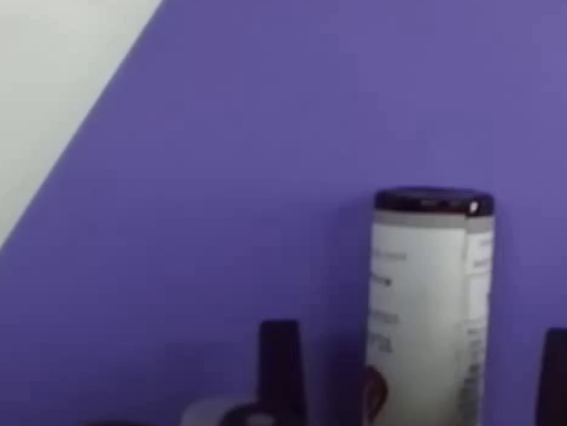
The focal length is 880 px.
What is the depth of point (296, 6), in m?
0.184
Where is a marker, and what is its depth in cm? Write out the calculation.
Position in the image: (427, 346)
Opposite edges: (367, 376), (483, 382)
Span in the image = √((483 - 367)² + (382 - 376)²) = 116 px
Real span ≈ 2.4 cm
Distance = focal length × real span / span in the image = 880 × 2.4 / 116 = 18.2 cm
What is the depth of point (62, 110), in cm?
19.1
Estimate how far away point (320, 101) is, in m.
0.187
